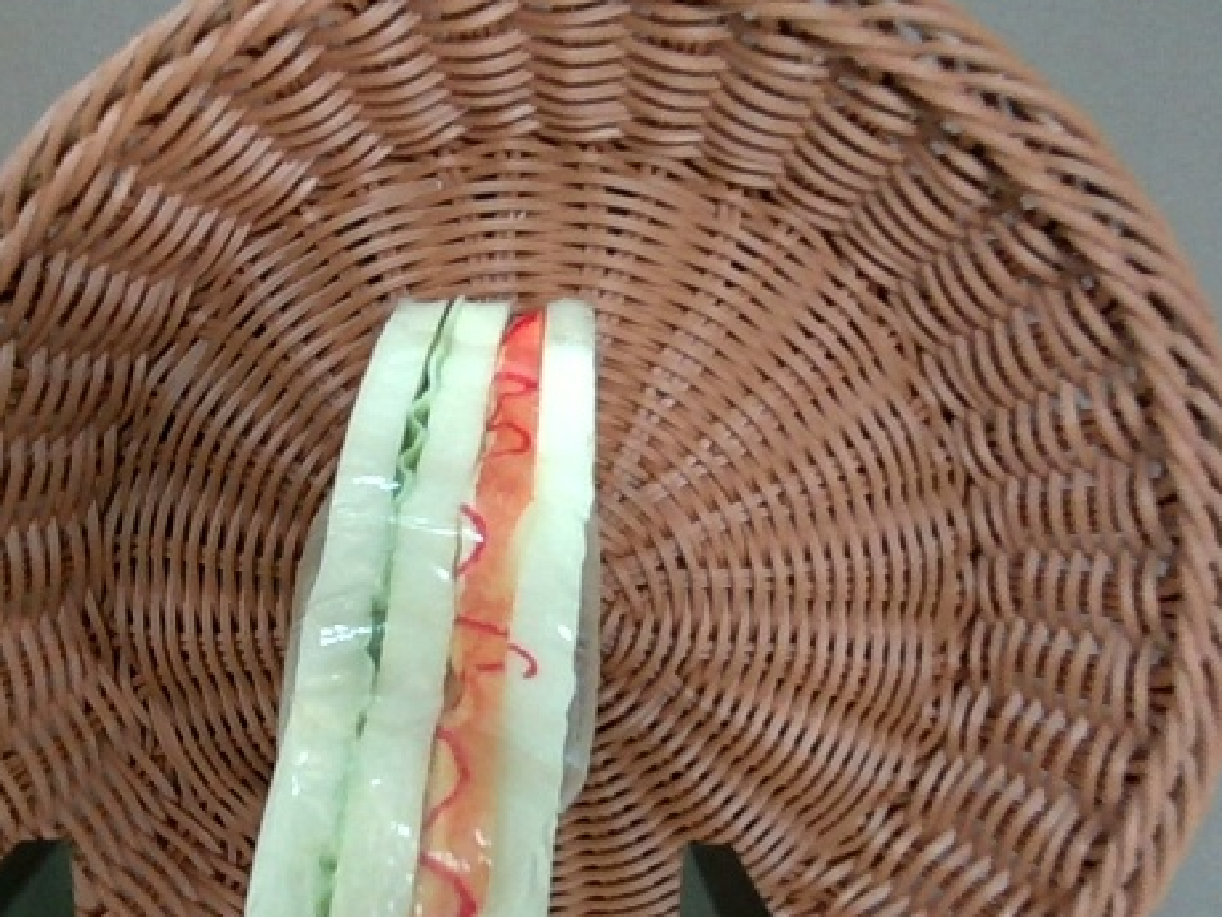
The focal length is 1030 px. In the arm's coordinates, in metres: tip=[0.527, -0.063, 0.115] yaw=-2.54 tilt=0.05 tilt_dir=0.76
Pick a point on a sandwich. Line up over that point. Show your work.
Sandwich: pixel (431, 729)
Where the gripper would land: (385, 859)
Offset right in the image: about 0.007 m
Offset up in the image: about 0.016 m
Image right, in the arm's axes = (cos(yaw), sin(yaw)) = (cos(-2.54), sin(-2.54)) = (-0.824, -0.566)
Image up, in the arm's axes = (-sin(yaw), cos(yaw)) = (0.566, -0.824)
Move = offset right * image right + offset up * image up = 0.007 * (-0.824, -0.566) + 0.016 * (0.566, -0.824) = (0.003, -0.017) m
New position = tip + move = (0.527, -0.063) + (0.003, -0.017) = (0.530, -0.080) m
Distance to move = sqrt(0.003^2 + (-0.017)^2) = 0.017 m
Lined up before the move (within 0.02 m)? 0.017 < 0.02, so yes
